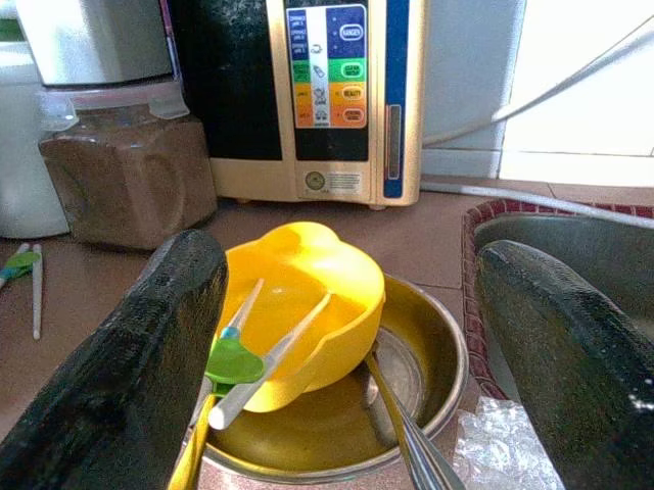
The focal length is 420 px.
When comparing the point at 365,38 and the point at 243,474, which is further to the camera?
the point at 365,38

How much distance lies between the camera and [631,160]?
48.1 cm

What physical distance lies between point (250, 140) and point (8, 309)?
0.243 metres

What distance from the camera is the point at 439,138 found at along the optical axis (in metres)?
0.516

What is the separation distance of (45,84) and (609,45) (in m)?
0.541

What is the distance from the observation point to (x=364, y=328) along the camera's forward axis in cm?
20.4

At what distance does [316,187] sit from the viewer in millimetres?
410

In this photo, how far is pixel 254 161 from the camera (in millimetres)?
411

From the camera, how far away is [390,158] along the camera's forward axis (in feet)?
1.262

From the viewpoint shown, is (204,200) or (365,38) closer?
(365,38)

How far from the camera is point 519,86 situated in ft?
1.560

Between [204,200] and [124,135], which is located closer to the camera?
[124,135]

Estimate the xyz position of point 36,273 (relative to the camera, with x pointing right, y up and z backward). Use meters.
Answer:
(-0.245, -0.023, -0.337)

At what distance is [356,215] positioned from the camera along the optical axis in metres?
0.429

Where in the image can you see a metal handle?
[405,434]

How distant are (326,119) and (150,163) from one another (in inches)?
6.22

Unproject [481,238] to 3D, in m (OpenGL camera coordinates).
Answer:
(0.159, 0.007, -0.432)

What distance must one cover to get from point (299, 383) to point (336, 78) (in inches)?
10.93
